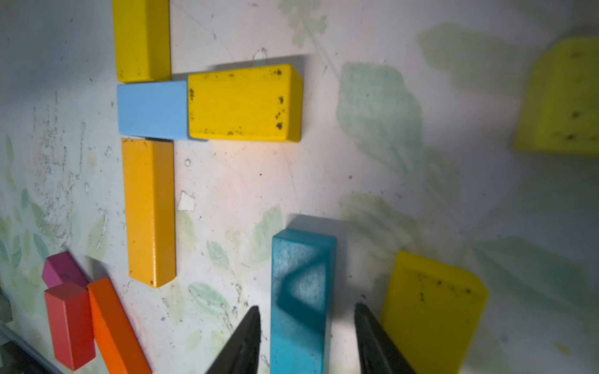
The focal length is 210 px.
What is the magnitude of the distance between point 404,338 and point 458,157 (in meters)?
0.070

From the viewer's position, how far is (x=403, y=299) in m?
0.083

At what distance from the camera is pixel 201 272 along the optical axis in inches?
5.66

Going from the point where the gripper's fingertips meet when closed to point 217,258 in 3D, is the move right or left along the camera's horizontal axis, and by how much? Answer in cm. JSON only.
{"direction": "left", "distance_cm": 5.5}

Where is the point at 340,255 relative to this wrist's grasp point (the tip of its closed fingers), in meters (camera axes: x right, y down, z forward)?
(0.019, -0.021, 0.010)

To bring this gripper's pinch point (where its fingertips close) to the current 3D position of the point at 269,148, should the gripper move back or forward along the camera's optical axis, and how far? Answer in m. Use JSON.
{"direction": "forward", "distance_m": 0.018}

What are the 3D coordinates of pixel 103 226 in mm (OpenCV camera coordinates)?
(-171, 28, 183)

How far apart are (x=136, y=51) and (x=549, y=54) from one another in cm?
18.4

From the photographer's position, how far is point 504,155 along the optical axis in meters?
0.077

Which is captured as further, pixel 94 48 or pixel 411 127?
pixel 94 48

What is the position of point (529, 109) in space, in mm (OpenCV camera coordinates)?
(76, -26, 70)

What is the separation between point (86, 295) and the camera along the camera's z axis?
174 mm

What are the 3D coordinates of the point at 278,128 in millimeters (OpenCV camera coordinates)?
(-10, -26, 93)

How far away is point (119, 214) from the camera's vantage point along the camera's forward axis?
17.2 cm

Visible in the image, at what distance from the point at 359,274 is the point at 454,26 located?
10.2 cm

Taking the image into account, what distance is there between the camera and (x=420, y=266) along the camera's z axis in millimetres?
83

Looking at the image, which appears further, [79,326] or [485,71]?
[79,326]

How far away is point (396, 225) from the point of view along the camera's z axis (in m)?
0.094

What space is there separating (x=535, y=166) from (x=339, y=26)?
91 mm

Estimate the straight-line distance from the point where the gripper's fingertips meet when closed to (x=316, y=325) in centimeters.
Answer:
1.0

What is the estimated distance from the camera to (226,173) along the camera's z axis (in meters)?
0.126

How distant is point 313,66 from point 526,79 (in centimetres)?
7.9

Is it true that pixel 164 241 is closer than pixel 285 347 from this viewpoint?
No

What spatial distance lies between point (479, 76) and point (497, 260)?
0.215 feet

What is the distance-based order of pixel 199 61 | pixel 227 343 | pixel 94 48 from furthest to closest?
pixel 94 48 > pixel 199 61 > pixel 227 343

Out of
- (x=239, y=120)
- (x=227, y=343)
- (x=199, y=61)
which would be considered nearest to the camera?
(x=227, y=343)

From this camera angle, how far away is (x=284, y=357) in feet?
0.349
